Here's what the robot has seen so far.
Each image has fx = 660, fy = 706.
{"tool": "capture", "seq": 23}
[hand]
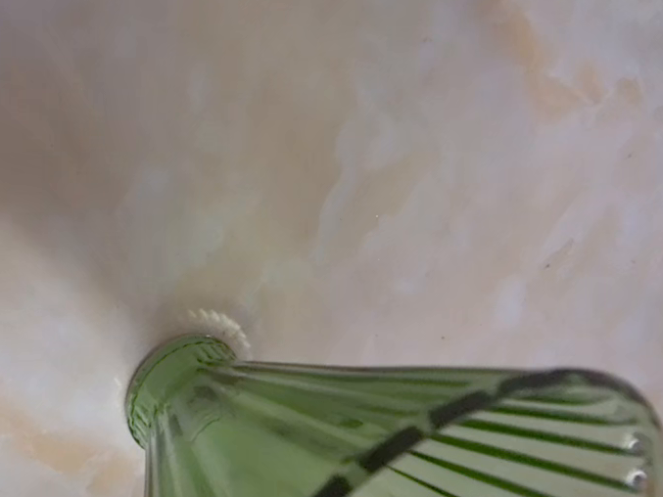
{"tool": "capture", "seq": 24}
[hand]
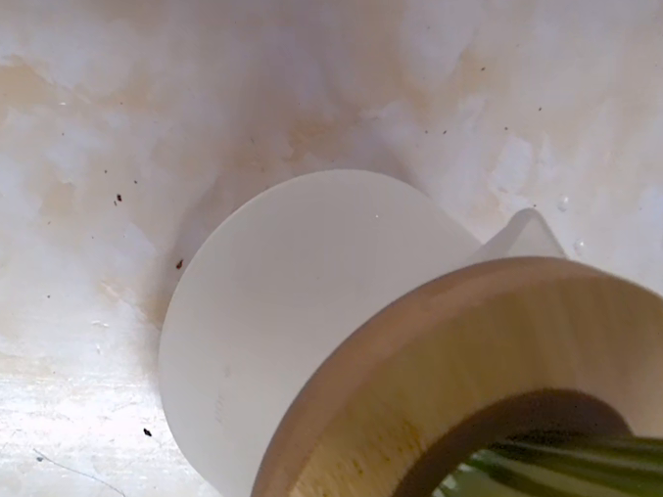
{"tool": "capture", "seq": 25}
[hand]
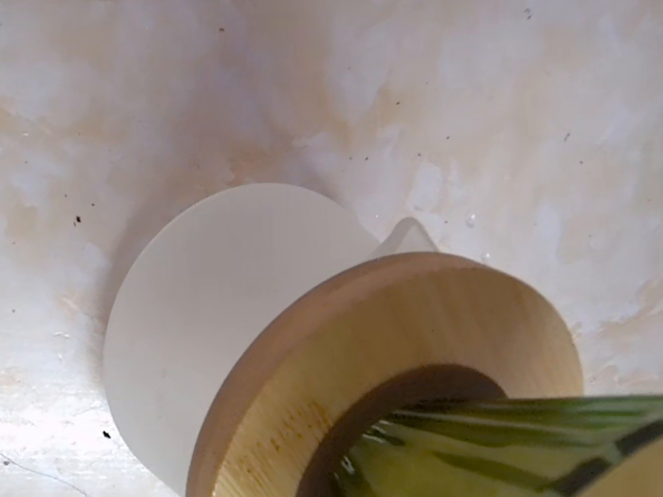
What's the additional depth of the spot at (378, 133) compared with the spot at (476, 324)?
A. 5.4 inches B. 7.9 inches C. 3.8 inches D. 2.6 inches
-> C
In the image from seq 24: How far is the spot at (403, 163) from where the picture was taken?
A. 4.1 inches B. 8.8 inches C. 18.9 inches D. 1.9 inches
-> B
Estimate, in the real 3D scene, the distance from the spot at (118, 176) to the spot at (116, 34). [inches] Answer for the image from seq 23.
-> 1.0 inches
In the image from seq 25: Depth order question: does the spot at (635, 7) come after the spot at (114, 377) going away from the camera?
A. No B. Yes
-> B
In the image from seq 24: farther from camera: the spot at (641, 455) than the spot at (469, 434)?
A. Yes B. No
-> B
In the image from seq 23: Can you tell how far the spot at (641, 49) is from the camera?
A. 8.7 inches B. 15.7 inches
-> A
